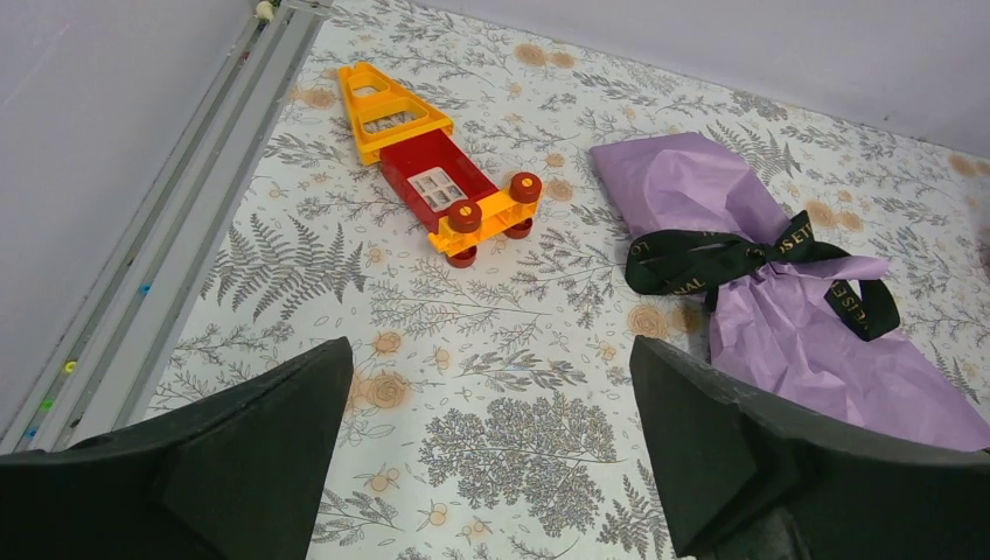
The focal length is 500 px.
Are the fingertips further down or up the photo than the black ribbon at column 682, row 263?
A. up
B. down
B
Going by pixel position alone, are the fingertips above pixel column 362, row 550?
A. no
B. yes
B
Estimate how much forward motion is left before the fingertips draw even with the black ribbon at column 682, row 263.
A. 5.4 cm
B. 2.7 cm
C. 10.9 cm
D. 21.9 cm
D
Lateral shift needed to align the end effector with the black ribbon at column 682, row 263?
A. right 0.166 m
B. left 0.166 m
A
